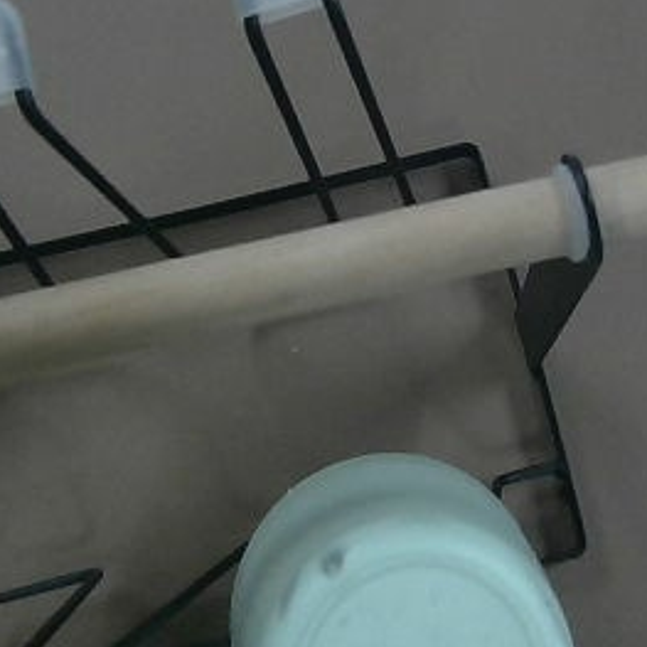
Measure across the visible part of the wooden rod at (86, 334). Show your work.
Real size ≈ 1.4 cm
Opposite edges: (75, 283), (93, 363)
Size in pixels = √((93 − 75)² + (363 − 283)²) = 82 px
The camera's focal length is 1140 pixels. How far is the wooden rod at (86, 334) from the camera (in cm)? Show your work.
Depth = focal length × real size / size in pixels = 1140 × 1.4 / 82 = 19.5 cm
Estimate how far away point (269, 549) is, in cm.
23.9
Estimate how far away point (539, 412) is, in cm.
36.2
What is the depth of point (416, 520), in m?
0.213
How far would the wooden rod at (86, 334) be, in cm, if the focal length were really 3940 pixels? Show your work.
Depth = focal length × real size / size in pixels = 3940 × 1.4 / 82 = 67.3 cm
